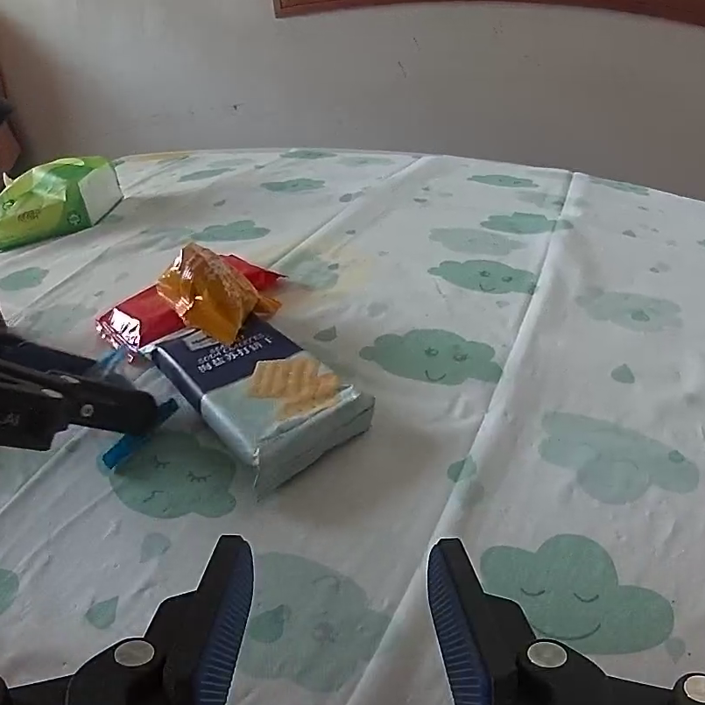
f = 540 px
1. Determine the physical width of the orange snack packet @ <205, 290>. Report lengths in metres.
Looks like 0.037 m.
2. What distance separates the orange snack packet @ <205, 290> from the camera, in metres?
Roughly 0.252 m.
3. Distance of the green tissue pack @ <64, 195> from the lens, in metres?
That's 0.462 m.
